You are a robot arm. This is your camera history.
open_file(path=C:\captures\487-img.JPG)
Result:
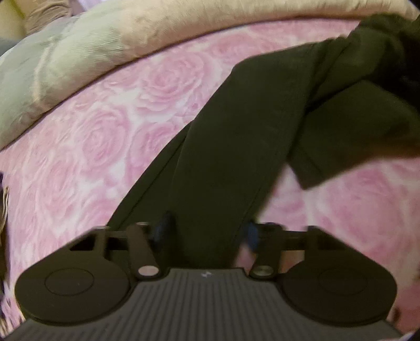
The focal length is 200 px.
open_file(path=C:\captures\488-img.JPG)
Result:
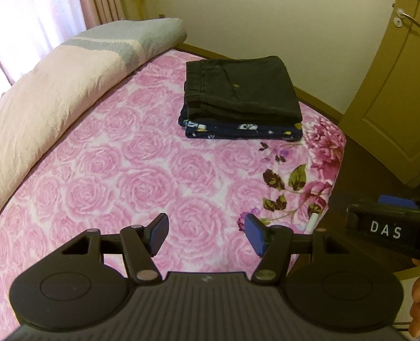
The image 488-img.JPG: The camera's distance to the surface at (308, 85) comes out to 128.3 cm.
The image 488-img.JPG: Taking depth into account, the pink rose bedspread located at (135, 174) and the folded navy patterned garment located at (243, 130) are 29.1 cm apart.
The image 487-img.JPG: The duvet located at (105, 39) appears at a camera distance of 29.4 cm.
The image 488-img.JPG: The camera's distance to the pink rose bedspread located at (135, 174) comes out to 47.9 cm.
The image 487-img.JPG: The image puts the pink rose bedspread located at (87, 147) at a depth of 26.7 cm.
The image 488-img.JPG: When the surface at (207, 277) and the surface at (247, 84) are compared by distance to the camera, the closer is the surface at (207, 277).
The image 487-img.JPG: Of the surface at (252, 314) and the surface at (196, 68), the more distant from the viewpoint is the surface at (196, 68).
